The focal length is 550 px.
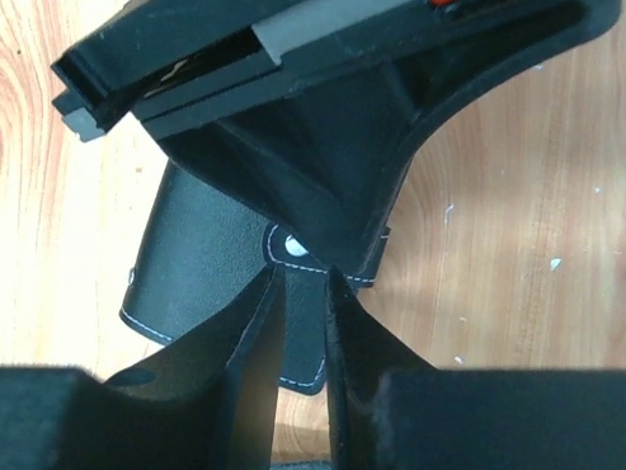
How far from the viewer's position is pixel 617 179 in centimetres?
18.0

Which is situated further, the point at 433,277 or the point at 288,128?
the point at 433,277

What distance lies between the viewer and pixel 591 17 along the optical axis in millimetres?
71

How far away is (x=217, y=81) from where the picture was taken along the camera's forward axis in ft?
0.340

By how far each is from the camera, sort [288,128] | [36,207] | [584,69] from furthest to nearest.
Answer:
[36,207] → [584,69] → [288,128]

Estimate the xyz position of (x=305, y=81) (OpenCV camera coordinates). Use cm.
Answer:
(-0.1, -2.7, 9.3)

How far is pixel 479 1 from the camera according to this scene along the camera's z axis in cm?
6.9

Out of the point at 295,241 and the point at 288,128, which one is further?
the point at 295,241

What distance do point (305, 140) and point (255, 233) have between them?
2.36 inches

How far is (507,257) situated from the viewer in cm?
18.9

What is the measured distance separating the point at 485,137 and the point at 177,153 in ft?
0.357

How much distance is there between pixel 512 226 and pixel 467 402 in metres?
0.167

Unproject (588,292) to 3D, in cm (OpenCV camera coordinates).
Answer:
(9.4, 2.0, 18.6)

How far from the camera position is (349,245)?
0.157 metres

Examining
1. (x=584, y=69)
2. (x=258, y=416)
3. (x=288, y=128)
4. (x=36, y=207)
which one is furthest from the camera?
(x=36, y=207)

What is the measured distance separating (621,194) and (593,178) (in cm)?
1.1

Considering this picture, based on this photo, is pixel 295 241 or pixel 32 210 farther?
pixel 32 210

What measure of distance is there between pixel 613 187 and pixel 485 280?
2.08 inches

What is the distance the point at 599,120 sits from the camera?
0.587 feet

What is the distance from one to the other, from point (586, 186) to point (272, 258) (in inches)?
4.28

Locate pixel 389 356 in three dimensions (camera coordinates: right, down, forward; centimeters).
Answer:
(1.2, 1.9, 8.5)

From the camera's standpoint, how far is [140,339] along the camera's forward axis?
0.219 metres

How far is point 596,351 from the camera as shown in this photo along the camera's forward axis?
187 millimetres
